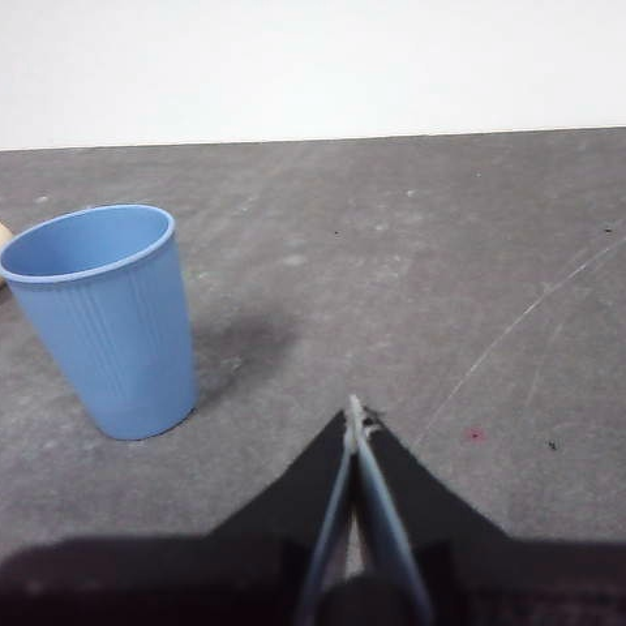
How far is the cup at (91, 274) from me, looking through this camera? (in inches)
10.0 in.

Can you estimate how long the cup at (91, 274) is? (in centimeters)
12.3 cm.

